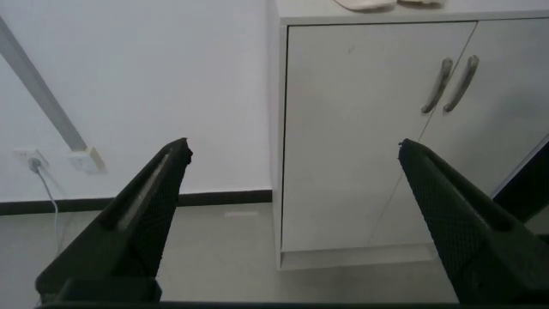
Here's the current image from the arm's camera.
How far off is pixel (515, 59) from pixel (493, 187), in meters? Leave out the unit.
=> 0.342
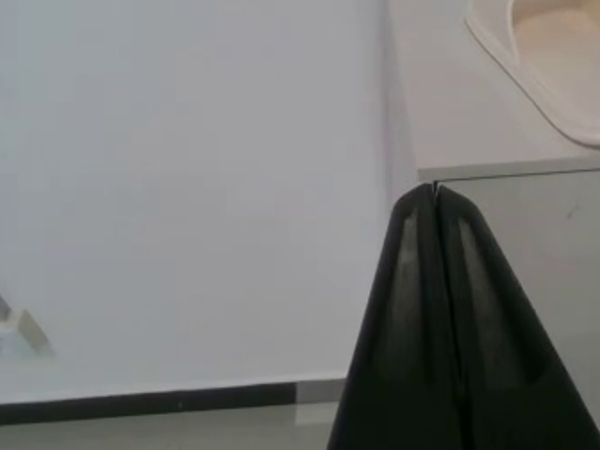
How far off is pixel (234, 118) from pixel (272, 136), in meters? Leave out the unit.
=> 0.046
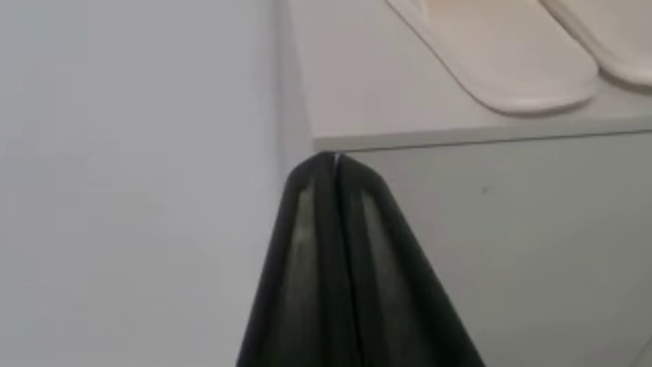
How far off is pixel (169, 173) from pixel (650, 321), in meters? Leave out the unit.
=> 0.485
